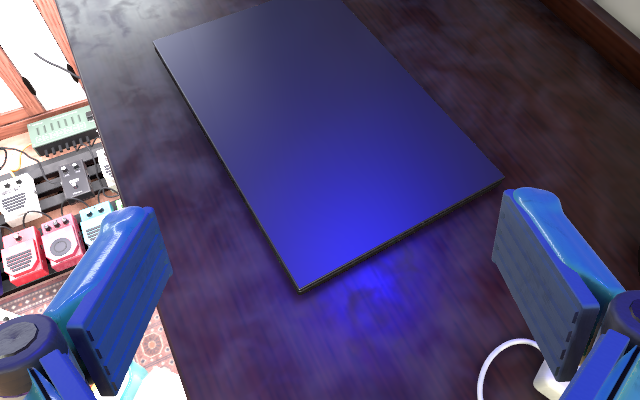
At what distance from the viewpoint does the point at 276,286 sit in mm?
396

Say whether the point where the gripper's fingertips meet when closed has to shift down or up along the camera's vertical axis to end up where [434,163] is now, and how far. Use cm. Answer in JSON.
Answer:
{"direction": "up", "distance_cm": 4.4}

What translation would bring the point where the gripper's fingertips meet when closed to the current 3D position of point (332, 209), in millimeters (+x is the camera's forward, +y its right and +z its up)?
(280, 9, 1)

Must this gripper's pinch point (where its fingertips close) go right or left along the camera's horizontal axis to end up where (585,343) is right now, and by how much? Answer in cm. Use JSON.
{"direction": "right", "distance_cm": 5.2}

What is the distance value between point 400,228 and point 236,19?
317 millimetres

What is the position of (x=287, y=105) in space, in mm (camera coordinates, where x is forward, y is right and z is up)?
(477, -33, 97)

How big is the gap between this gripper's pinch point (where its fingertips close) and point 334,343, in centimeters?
26.0

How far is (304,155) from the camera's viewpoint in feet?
1.46

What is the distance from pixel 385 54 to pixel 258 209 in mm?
238

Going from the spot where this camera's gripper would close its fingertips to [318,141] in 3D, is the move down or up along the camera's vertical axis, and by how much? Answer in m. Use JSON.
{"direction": "up", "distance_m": 0.066}

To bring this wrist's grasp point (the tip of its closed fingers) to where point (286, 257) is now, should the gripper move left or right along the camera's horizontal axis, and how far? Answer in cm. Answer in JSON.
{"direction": "left", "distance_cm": 3.1}

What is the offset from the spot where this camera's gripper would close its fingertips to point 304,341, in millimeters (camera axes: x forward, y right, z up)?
(237, -15, -104)

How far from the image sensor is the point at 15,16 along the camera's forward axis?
3.647 ft

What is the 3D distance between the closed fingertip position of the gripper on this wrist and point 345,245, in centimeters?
26.5

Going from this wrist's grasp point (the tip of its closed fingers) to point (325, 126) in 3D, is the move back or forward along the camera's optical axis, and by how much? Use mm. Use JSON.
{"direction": "forward", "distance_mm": 328}

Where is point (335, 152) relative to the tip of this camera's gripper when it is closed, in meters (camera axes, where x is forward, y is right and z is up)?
(0.312, 0.013, 0.055)

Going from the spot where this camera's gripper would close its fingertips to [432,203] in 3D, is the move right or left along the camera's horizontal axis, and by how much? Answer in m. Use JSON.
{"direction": "right", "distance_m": 0.100}

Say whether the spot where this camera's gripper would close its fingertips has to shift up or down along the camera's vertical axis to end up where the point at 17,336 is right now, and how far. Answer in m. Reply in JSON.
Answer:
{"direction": "down", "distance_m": 0.018}

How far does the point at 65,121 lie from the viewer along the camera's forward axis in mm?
1336

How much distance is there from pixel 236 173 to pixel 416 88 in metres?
0.21
